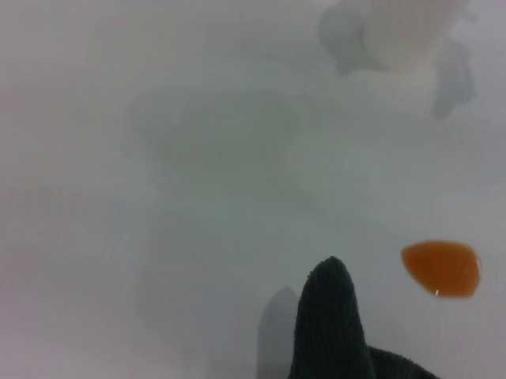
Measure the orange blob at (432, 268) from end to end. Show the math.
Actual span ≈ 3.9 cm
Edges: (407, 268), (479, 268)
Apparent span = 479 - 407 = 72 px
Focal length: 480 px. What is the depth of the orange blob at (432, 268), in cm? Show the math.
Depth = focal length * actual span / apparent span = 480 * 3.9 / 72 = 26.0 cm
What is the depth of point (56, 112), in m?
0.302
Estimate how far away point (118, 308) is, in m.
0.242
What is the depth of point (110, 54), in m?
0.329
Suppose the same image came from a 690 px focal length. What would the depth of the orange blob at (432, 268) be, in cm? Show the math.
Depth = focal length * actual span / apparent span = 690 * 3.9 / 72 = 37.4 cm
